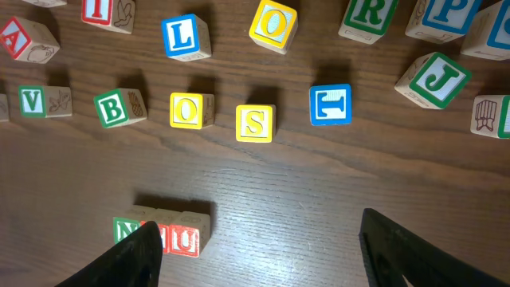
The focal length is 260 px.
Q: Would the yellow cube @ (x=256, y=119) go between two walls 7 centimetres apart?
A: yes
